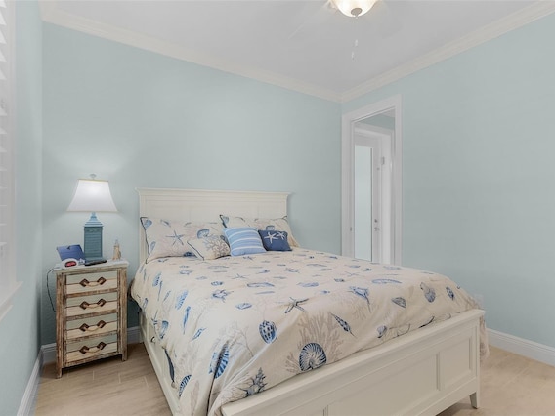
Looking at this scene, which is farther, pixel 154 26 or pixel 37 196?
pixel 154 26

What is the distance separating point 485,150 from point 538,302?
4.21 feet

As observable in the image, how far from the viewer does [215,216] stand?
10.2ft

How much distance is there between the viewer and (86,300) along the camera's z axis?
2.20 metres

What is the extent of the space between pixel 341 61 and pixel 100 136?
2.43m

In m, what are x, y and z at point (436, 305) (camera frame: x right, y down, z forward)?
(0.85, 0.52, 1.60)

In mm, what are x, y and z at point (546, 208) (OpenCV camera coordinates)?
(2028, 4, 2232)

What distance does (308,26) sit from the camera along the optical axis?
8.57 ft

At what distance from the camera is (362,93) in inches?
150

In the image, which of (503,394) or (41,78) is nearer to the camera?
(503,394)

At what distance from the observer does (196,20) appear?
101 inches

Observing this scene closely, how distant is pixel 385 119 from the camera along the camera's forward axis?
4738 mm

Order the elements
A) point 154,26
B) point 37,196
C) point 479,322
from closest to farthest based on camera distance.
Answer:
1. point 479,322
2. point 37,196
3. point 154,26

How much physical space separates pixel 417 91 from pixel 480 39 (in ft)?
2.22

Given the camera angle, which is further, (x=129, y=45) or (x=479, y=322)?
(x=129, y=45)

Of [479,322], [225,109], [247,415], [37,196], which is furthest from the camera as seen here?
[225,109]

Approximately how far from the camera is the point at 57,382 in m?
2.07

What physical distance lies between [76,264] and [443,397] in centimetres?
245

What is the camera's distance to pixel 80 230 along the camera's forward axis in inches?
101

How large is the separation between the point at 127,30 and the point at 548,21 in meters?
3.39

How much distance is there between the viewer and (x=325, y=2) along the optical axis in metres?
2.31

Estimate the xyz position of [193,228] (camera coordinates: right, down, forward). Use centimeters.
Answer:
(-74, 18, 274)

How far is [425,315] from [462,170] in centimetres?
182
